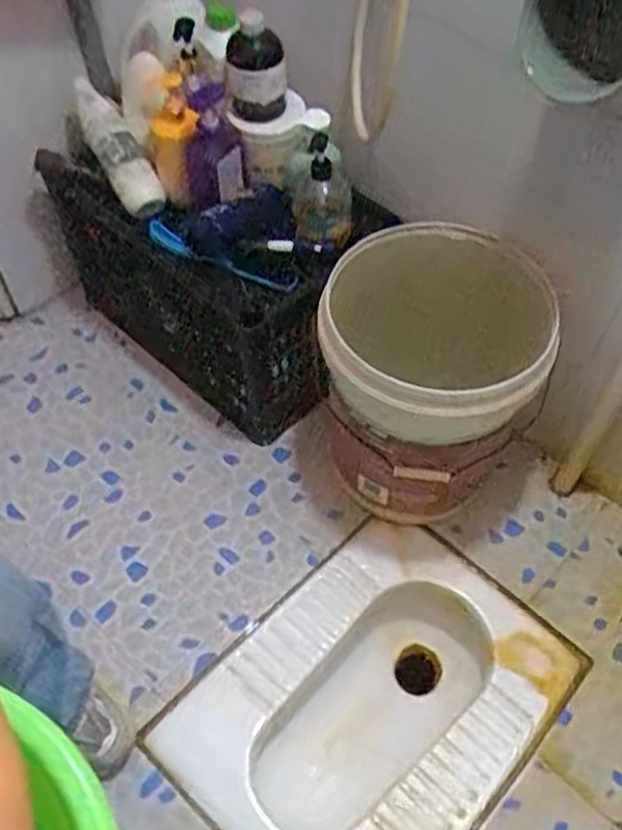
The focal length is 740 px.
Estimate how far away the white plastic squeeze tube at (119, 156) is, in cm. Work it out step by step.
Opposite edges: (75, 78), (154, 214)
Real size: about 23.7 cm
Apparent size = sqrt((154 - 75)^2 + (214 - 78)^2) = 157 px
Distance from the camera = focal length * real size / apparent size = 740 * 23.7 / 157 = 111.7 cm
